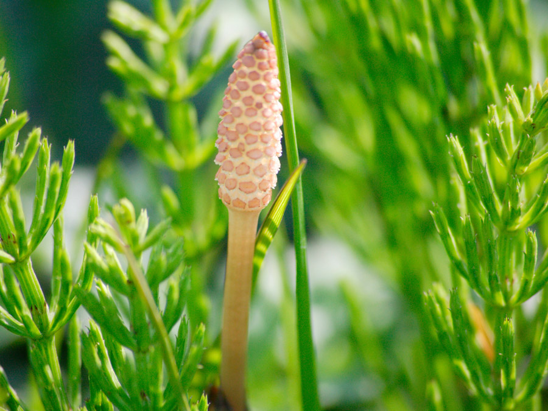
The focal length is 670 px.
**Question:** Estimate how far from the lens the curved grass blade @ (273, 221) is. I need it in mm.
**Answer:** I'd estimate 114 millimetres.

